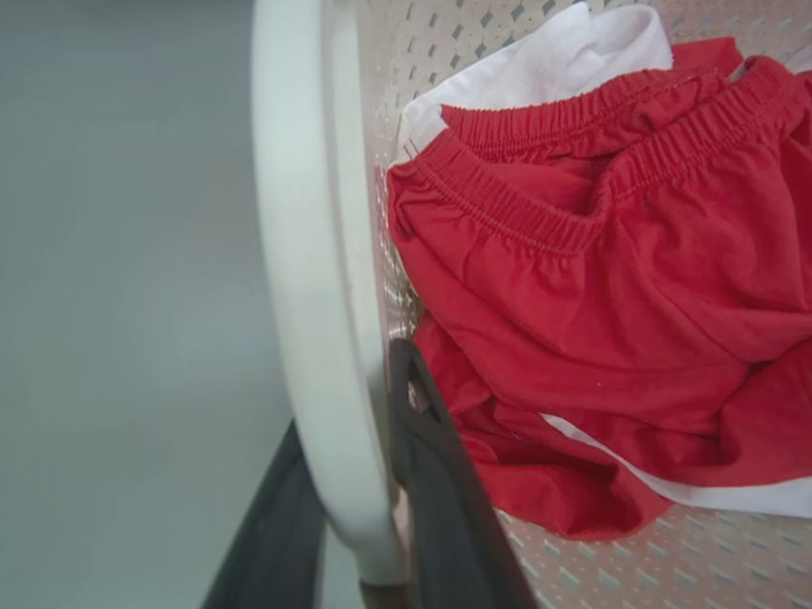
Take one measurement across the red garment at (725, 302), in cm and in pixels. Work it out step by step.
Real size ≈ 16.8 cm
Edges: (673, 71), (772, 511)
Size in pixels = √((772 - 673)² + (511 - 71)²) = 451 px
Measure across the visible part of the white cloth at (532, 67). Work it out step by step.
Real size ≈ 10.6 cm
Edges: (403, 112), (660, 23)
Size in pixels = √((660 - 403)² + (112 - 23)²) = 272 px
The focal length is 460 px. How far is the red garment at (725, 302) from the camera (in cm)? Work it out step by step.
Distance = focal length · real size / size in pixels = 460 · 16.8 / 451 = 17.1 cm
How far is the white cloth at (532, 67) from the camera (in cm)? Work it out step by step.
Distance = focal length · real size / size in pixels = 460 · 10.6 / 272 = 17.9 cm
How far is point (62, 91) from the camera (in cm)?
21.2
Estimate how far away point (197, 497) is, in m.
0.222
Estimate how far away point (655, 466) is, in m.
0.181
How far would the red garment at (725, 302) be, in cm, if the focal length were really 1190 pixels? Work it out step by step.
Distance = focal length · real size / size in pixels = 1190 · 16.8 / 451 = 44.3 cm
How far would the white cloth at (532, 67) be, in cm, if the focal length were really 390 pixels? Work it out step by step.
Distance = focal length · real size / size in pixels = 390 · 10.6 / 272 = 15.2 cm
